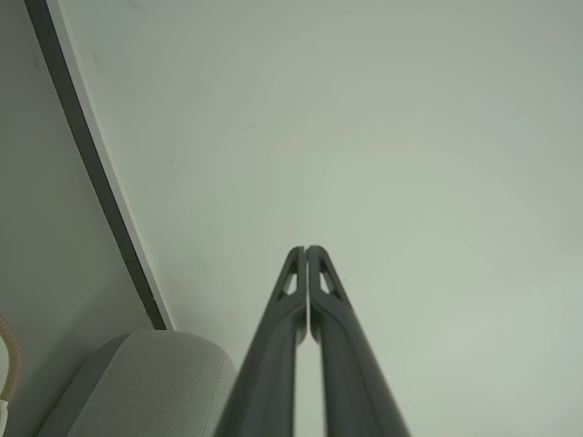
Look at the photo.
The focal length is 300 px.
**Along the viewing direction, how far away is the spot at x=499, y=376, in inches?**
39.2in

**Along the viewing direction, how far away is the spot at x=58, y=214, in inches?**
23.6in

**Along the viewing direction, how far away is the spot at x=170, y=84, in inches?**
22.7in

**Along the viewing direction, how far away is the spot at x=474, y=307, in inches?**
32.7in

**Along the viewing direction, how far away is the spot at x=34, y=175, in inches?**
21.5in

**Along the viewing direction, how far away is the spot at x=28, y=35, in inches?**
20.6in

